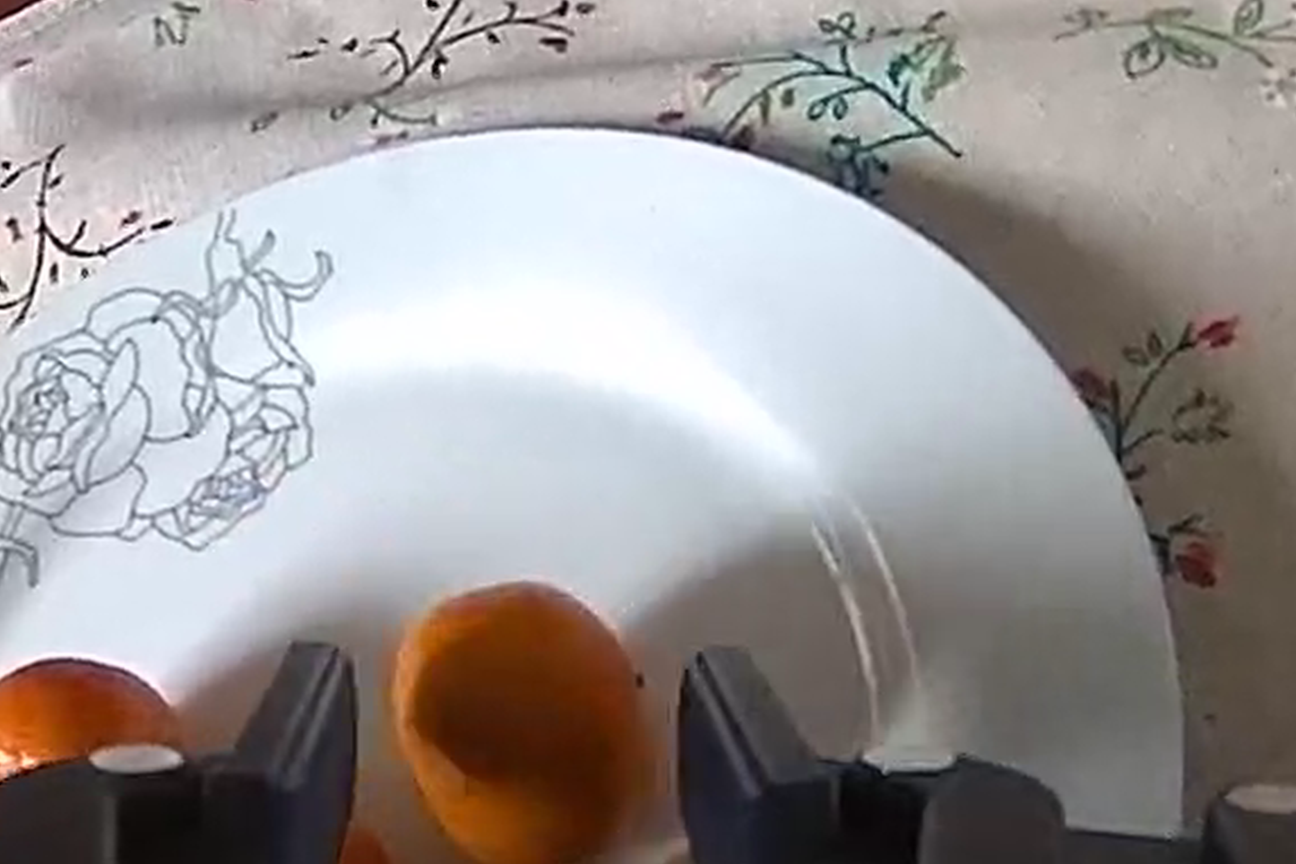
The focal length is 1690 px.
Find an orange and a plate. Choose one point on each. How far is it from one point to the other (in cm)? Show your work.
Orange: pixel (523, 720), depth ≈ 18.0 cm
Plate: pixel (975, 487), depth ≈ 19.4 cm
Difference in the image plane ≈ 5.9 cm
Depth difference = 19.4 - 18.0 = 1.4 cm
Total distance = sqrt(difference in the image plane^2 + depth difference^2) = sqrt(5.9^2 + 1.4^2) = 6.1 cm
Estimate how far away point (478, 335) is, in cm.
24.3
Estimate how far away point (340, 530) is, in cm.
23.4
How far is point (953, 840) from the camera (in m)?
0.086
